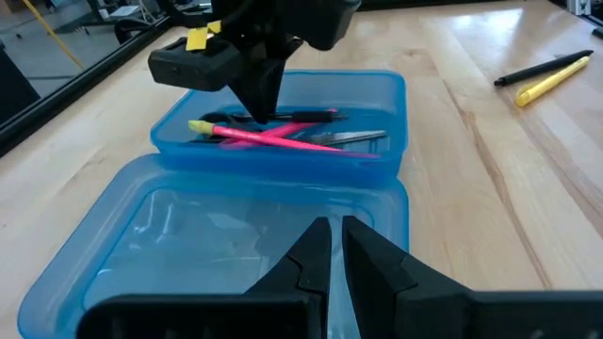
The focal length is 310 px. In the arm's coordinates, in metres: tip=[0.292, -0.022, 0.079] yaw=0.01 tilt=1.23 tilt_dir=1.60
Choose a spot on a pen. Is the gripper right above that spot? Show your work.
Pen: at (301, 116)
Going straight down, the gripper lands at: (333, 327)
Gap right in the image ≈ -0.017 m
Gap up in the image ≈ 0.198 m
Image right, in the arm's axes = (cos(yaw), sin(yaw)) = (cos(0.01), sin(0.01)) = (1.000, 0.010)
Image up, in the arm's axes = (-sin(yaw), cos(yaw)) = (-0.010, 1.000)
Move = gap right × image right + gap up × image up = -0.017 × (1.000, 0.010) + 0.198 × (-0.010, 1.000) = (-0.019, 0.198) m
New position = tip + move = (0.292, -0.022) + (-0.019, 0.198) = (0.273, 0.176) m
Distance to move = √((-0.019)² + 0.198²) = 0.199 m
Lined up (within 0.02 m)? 0.199 ≥ 0.02, so no
